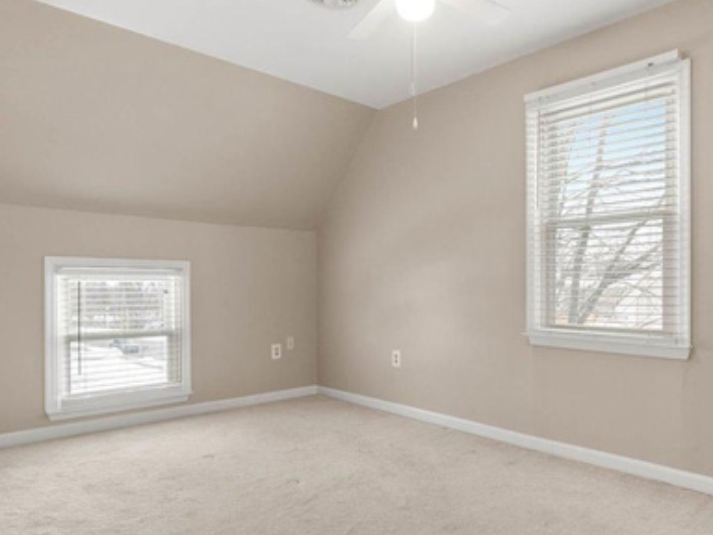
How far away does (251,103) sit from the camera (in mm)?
3923

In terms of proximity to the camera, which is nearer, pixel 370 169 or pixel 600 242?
pixel 600 242

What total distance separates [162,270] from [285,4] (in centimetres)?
229

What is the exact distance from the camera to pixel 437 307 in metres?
3.96

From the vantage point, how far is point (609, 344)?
2874 mm

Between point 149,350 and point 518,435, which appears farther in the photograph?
point 149,350

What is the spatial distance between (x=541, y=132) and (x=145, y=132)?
2547 mm

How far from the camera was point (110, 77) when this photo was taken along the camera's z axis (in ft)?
11.2

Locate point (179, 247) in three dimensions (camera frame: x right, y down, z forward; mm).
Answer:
(-1380, -137, 4462)

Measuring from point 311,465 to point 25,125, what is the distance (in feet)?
8.55

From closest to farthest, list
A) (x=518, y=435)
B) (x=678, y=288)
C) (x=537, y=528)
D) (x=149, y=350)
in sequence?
1. (x=537, y=528)
2. (x=678, y=288)
3. (x=518, y=435)
4. (x=149, y=350)

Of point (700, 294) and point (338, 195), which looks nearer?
point (700, 294)

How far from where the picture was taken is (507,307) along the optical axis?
11.3 ft

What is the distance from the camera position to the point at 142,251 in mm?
4282

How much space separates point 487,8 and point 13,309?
3377mm

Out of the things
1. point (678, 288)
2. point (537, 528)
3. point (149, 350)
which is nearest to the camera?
point (537, 528)

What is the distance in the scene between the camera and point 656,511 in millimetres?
2294

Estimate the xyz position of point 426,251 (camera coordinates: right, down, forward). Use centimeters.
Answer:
(54, -11, 406)

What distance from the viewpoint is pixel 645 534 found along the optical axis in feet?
6.88

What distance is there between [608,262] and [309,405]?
9.12 ft

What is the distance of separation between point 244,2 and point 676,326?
2.71 metres

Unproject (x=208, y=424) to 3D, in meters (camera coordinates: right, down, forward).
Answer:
(-1.09, 1.18, 4.09)

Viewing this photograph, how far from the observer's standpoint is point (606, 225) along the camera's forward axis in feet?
9.63
